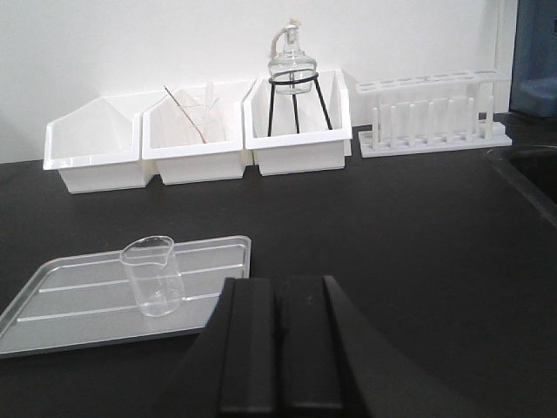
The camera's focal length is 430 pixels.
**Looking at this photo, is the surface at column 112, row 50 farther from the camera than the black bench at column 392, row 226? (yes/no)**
yes

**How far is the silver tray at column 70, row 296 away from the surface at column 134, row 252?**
approximately 9.1 centimetres

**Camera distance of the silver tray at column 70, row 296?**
approximately 43.2 centimetres

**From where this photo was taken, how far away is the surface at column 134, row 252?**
approximately 40.4 centimetres

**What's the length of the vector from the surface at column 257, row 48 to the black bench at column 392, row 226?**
approximately 46.4 centimetres

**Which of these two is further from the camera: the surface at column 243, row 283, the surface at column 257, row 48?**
the surface at column 257, row 48

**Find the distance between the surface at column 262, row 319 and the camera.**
approximately 9.4 centimetres

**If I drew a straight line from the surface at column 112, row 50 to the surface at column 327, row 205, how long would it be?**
approximately 53.6 centimetres

